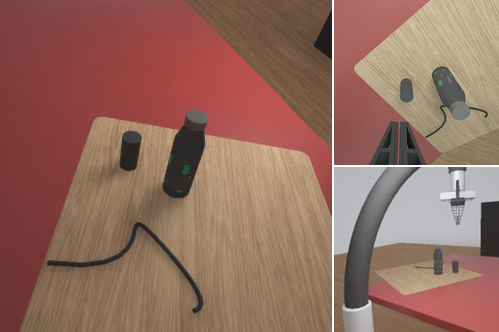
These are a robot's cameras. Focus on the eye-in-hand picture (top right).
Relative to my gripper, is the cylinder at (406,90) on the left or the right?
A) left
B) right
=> B
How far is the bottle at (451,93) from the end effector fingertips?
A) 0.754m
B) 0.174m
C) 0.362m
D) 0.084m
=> B
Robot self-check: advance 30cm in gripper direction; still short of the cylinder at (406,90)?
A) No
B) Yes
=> A
